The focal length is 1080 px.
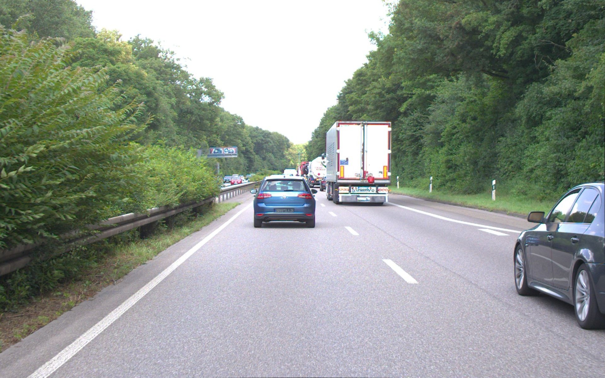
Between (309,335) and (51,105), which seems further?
(51,105)

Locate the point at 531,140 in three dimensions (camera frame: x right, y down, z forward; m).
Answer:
(11.58, -2.24, 54.24)

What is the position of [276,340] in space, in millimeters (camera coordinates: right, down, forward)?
(-221, 1424, 9982)

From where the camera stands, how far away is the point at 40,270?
12.1m

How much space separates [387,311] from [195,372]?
3976 mm

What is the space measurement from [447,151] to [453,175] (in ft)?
11.9

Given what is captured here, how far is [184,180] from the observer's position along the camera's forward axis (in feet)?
90.6

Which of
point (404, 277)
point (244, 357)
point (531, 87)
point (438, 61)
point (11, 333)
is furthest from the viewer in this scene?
point (438, 61)

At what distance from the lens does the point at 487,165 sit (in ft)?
208

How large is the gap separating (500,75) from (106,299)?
58.3m

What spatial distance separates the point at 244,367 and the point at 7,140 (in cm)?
315

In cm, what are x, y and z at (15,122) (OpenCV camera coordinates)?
(-278, -61, 1053)

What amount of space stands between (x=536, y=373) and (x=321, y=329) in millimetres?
2811

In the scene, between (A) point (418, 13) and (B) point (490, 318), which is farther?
(A) point (418, 13)

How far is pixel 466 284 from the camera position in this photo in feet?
48.2

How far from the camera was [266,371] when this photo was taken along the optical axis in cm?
842

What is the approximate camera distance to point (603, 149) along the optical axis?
39.5 meters

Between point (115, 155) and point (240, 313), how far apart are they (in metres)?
3.15

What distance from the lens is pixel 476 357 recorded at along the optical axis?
29.8 ft

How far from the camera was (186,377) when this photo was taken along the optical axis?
8.10 meters

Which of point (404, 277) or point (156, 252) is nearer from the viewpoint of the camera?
point (404, 277)

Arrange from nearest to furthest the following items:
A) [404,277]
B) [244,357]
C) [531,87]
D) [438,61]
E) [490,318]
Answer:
1. [244,357]
2. [490,318]
3. [404,277]
4. [531,87]
5. [438,61]

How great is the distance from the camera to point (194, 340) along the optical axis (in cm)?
985
